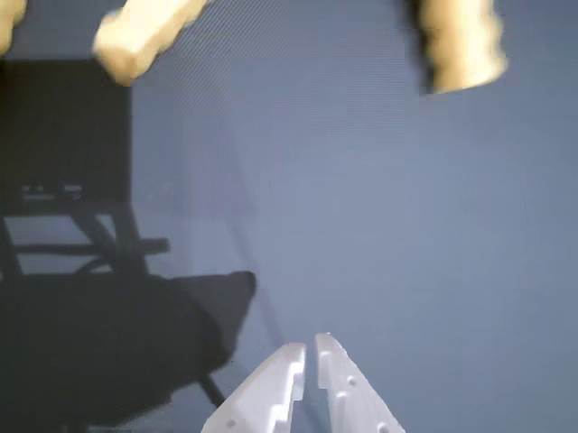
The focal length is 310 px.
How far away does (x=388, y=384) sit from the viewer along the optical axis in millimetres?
156

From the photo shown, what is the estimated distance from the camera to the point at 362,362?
155mm
